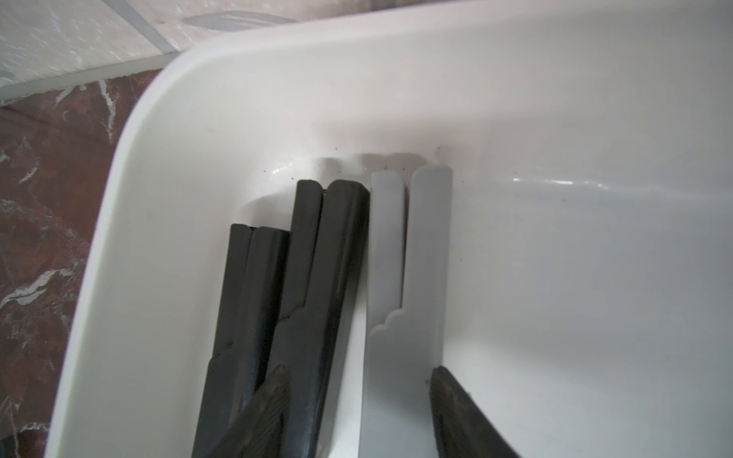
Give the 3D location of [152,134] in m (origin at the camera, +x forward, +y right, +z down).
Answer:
(0.106, -0.084, -0.037)

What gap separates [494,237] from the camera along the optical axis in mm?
121

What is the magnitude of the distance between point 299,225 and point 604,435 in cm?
15.1

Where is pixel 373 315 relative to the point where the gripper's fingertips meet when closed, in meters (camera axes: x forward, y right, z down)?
(0.015, 0.006, -0.017)

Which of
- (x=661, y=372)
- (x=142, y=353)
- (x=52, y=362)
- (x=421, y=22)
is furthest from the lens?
(x=52, y=362)

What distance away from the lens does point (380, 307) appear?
110mm

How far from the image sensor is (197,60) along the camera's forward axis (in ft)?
0.32

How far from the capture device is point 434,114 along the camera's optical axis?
0.10 metres

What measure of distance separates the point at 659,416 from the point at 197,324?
0.21 metres

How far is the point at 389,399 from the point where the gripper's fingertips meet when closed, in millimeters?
18

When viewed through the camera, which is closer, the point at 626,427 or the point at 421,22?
the point at 421,22

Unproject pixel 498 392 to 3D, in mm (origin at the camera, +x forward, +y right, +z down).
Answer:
(114, 62, 67)

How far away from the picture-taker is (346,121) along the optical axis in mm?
112

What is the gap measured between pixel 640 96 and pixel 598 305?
75 mm

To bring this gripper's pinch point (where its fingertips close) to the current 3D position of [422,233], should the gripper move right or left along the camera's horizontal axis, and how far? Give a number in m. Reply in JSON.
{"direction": "right", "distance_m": 0.026}

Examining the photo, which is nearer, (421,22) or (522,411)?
(421,22)

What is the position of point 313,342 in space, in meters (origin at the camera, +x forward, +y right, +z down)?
(0.116, -0.020, 0.047)

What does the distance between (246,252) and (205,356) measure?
0.07 m

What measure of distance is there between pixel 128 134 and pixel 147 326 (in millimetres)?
79

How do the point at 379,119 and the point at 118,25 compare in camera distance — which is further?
the point at 118,25

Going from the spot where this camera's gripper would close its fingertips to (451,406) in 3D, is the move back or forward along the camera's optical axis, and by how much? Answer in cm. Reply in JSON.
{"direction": "back", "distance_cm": 2.1}

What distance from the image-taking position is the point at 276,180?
0.516 ft

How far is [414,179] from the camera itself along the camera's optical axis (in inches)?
4.41

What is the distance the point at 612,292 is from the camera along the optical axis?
105 millimetres

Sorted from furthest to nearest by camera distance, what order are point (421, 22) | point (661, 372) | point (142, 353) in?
point (142, 353) > point (661, 372) > point (421, 22)

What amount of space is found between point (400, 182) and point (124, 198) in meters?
0.12

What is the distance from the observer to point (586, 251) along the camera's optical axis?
0.358 ft
